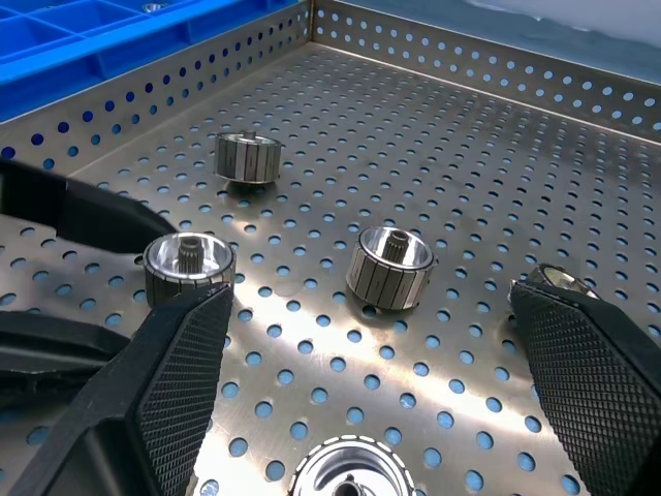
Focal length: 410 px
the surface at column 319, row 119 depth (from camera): 34.5 centimeters
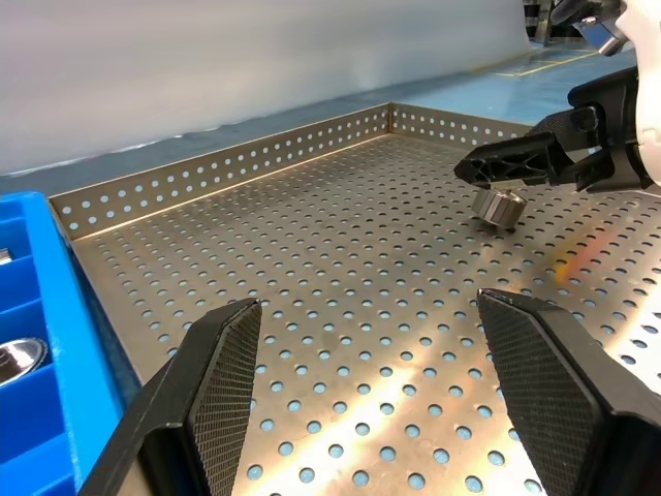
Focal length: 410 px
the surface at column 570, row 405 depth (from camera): 6.7 centimeters
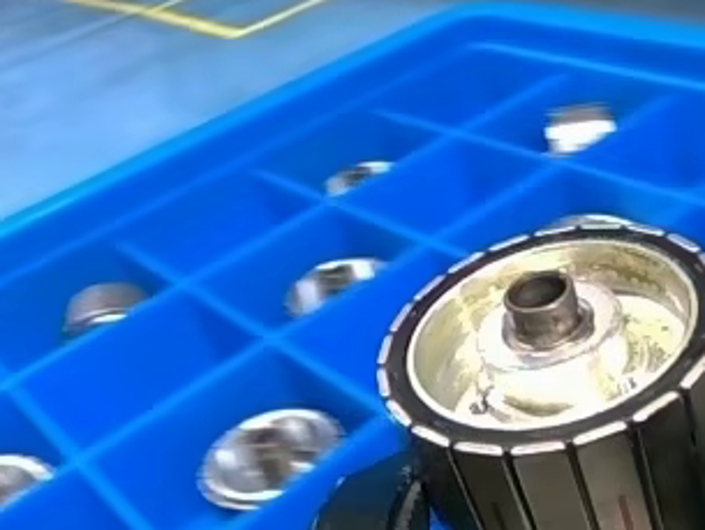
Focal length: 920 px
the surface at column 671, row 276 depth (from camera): 9.2 centimeters
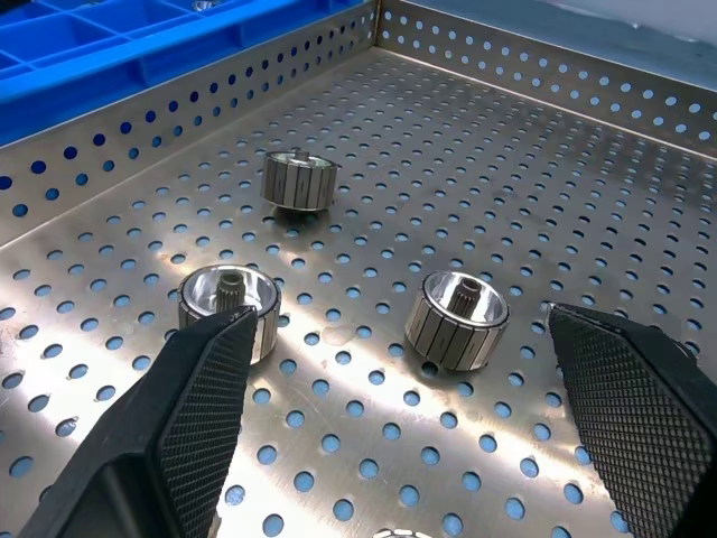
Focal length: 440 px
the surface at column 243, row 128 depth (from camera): 32.3 centimeters
